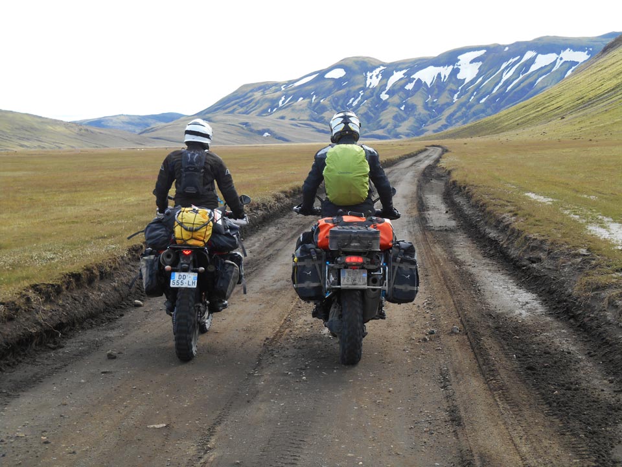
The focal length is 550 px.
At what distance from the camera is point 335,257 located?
23.1ft

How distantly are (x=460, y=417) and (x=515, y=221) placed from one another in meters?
11.7

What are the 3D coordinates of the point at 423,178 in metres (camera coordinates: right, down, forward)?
(7.50, -3.69, 36.62)

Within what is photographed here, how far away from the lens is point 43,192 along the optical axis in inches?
1315

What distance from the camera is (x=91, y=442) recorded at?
496 cm

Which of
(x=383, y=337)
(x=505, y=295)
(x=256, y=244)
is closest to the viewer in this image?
(x=383, y=337)

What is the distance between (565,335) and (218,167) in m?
5.49

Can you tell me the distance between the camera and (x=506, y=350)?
723 centimetres

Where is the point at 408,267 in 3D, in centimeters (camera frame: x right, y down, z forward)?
(126, 44, 710)

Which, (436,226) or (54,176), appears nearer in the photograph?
(436,226)

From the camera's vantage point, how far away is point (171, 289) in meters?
7.42

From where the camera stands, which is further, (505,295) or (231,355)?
(505,295)

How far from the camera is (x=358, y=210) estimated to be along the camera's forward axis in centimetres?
753

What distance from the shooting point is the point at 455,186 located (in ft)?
96.1

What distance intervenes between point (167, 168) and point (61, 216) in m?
14.6

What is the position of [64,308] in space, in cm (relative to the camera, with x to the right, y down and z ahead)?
(-398, 121, 888)

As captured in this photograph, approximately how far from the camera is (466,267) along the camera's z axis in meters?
12.3

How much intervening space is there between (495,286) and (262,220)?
11.0 metres

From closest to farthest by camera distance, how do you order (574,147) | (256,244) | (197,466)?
(197,466) → (256,244) → (574,147)

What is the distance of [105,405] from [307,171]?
3961 centimetres

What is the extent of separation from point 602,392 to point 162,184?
6247 millimetres

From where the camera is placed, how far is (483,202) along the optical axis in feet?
67.8

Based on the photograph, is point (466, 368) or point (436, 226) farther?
point (436, 226)
